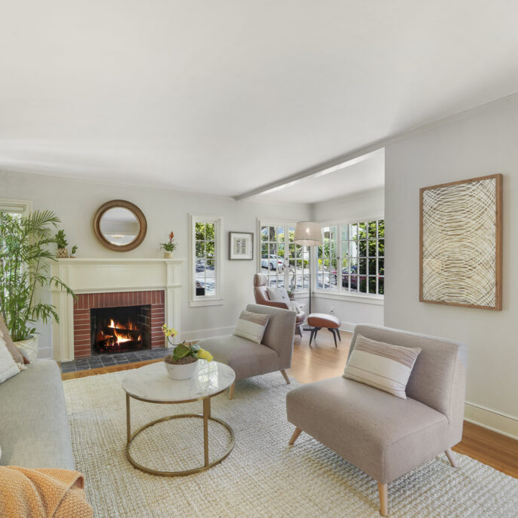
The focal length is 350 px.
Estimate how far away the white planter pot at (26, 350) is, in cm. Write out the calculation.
Edge pixels: (25, 339), (32, 362)
True size ≈ 23.0 cm
Apparent size = sqrt((32 - 25)^2 + (362 - 339)^2) = 24 px
Distance from the camera = focal length * true size / apparent size = 350 * 23.0 / 24 = 335.4 cm
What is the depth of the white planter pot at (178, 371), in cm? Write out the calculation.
Edge pixels: (164, 366), (197, 364)
True size ≈ 21.9 cm
Apparent size = sqrt((197 - 164)^2 + (366 - 364)^2) = 33 px
Distance from the camera = focal length * true size / apparent size = 350 * 21.9 / 33 = 232.3 cm
